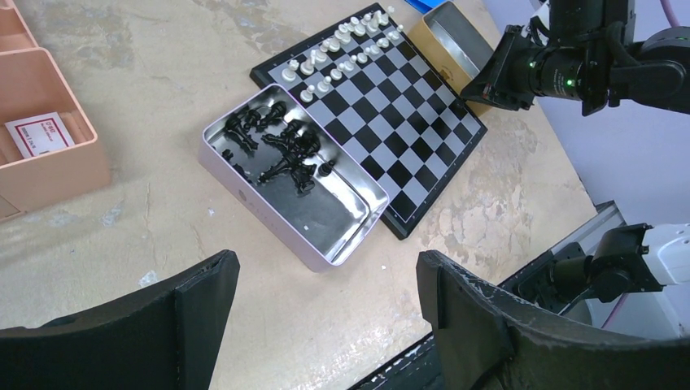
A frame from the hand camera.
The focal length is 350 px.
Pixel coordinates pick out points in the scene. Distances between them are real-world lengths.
- the point at (109,37) distance from the point at (506,74): 0.47 m
- the point at (617,281) distance from the point at (448,130): 0.30 m
- the point at (326,226) distance from the point at (251,37): 0.27 m
